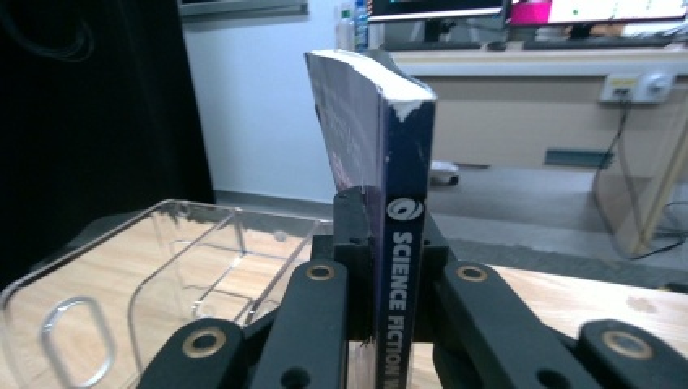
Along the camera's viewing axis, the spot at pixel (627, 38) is 138.8cm out.
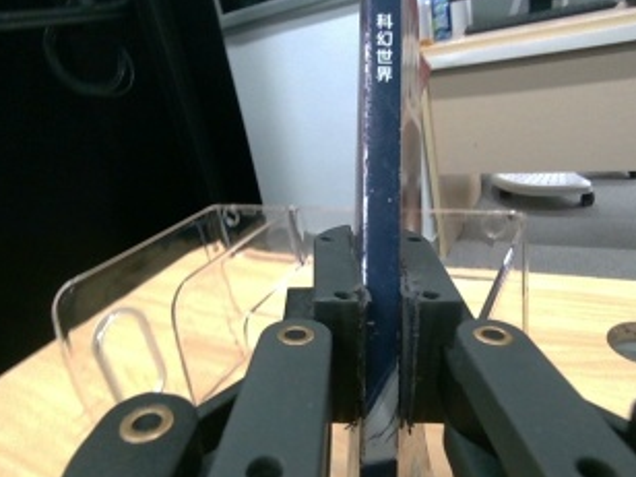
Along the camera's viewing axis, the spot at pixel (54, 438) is 36.9cm out.
